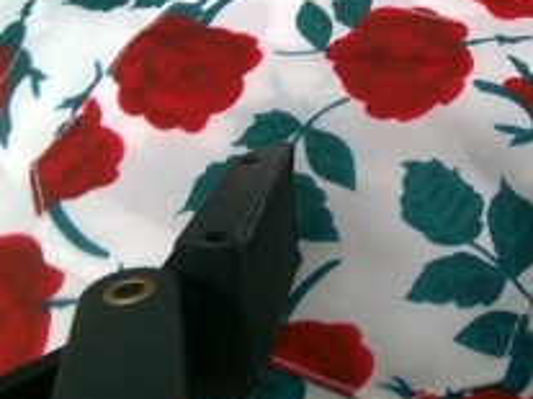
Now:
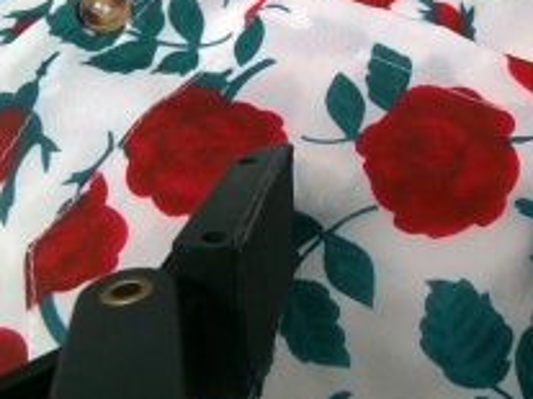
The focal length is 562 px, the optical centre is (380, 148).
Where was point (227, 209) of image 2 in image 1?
on the gripper
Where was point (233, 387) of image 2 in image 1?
on the gripper
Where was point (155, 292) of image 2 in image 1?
on the gripper
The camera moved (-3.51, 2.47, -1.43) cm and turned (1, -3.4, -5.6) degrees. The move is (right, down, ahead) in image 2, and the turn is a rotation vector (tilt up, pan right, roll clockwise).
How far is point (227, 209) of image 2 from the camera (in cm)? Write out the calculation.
Match in image 1: it moves with the camera, so can't triangulate
Depth by eye ≈ 7.3 cm
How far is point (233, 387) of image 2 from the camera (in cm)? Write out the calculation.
Match in image 1: it moves with the camera, so can't triangulate
Depth by eye ≈ 6.9 cm
